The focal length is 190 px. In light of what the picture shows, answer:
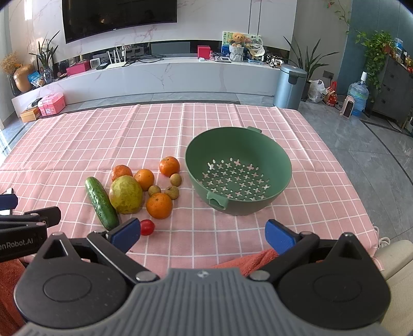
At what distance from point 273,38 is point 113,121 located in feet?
6.165

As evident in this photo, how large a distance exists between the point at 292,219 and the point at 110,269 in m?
0.359

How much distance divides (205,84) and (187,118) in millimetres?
1299

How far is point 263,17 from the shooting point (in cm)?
139.1

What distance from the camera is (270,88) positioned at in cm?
172.3

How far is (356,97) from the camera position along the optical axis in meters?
1.598

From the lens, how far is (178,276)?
0.055 m

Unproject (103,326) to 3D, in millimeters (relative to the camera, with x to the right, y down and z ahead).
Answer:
(-25, 39, 33)

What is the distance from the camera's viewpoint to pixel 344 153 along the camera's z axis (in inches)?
46.58

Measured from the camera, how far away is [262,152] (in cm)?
40.6

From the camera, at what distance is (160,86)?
1.685 m

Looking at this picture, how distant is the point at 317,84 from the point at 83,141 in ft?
7.169

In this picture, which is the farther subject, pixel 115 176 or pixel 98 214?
pixel 115 176

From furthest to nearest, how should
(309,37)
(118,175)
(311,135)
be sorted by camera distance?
(309,37), (311,135), (118,175)

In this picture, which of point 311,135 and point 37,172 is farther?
point 311,135

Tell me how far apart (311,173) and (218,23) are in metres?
1.795

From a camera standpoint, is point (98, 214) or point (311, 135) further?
point (311, 135)

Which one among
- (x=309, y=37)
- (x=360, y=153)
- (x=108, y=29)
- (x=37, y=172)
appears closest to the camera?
(x=37, y=172)

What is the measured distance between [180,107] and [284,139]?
362 millimetres

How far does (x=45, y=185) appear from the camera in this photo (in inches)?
14.75

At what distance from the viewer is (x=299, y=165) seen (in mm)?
451

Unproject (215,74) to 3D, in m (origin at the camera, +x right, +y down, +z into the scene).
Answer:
(0.119, -0.924, 1.626)

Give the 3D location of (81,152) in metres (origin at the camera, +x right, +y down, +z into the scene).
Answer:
(-0.341, -0.061, 0.466)
